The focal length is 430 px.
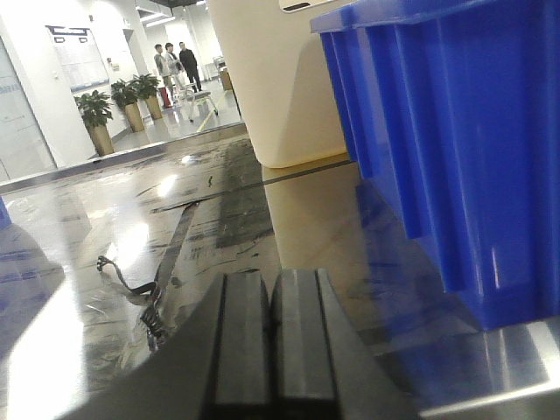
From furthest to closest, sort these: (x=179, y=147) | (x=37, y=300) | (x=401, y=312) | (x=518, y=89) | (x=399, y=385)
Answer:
(x=179, y=147)
(x=37, y=300)
(x=401, y=312)
(x=399, y=385)
(x=518, y=89)

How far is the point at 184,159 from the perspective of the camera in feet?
2.582

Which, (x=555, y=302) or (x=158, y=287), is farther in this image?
(x=158, y=287)

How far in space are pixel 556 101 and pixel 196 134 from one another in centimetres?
77.6

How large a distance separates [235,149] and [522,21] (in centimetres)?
62.0

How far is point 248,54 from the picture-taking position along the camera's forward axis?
0.516 metres

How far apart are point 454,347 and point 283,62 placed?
1.264 ft

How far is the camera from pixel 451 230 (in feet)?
0.704

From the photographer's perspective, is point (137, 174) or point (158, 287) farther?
point (137, 174)

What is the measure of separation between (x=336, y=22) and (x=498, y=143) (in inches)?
6.16

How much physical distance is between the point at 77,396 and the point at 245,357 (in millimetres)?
222

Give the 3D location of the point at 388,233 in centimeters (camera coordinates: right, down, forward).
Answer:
(9.3, 3.3, 33.8)

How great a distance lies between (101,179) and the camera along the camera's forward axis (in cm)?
79.9

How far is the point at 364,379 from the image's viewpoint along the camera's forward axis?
71mm

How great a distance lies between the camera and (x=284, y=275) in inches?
4.14

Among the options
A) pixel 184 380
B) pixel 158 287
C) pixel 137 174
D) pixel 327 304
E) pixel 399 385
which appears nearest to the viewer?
pixel 184 380

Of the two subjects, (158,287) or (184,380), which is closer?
(184,380)

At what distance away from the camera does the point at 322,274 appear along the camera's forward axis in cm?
10.6

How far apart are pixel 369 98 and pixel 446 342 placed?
0.555 feet

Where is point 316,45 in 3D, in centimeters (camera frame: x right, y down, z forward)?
(5.4, -17.0, 50.5)

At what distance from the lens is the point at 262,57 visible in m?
0.513

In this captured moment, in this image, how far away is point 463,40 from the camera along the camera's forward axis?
6.42 inches

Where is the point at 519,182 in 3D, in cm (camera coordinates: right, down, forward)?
(10.6, -0.4, 18.5)
